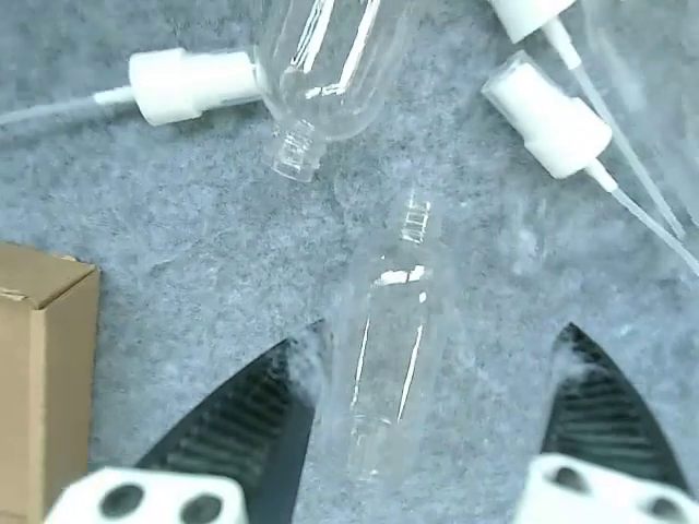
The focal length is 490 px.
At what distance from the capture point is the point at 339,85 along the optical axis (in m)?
0.174

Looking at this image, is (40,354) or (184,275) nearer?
(40,354)

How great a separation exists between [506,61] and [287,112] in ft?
0.254

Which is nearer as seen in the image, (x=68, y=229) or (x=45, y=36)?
(x=45, y=36)

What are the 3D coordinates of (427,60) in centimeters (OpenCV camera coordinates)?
(2.7, -6.9, 17.0)

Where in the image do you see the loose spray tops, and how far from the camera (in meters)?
(551, 120), 0.158 meters

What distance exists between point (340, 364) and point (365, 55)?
4.93 inches

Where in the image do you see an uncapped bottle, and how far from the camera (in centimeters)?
(384,382), 21.9 centimeters

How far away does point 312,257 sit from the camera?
0.199 metres

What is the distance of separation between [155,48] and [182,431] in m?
0.138

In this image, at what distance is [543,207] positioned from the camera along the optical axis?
7.38 inches

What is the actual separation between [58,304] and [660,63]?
222 millimetres

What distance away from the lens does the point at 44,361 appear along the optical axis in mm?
171

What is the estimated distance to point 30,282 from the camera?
17.6cm

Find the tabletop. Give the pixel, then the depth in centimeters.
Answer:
(165,218), 19.5 centimeters

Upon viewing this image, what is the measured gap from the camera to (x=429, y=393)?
21.9cm

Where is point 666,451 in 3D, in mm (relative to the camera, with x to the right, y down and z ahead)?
(50, 30, 77)

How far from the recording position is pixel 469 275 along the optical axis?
19.9 centimetres

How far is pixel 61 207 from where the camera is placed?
19.5 cm

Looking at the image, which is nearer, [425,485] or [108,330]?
[108,330]
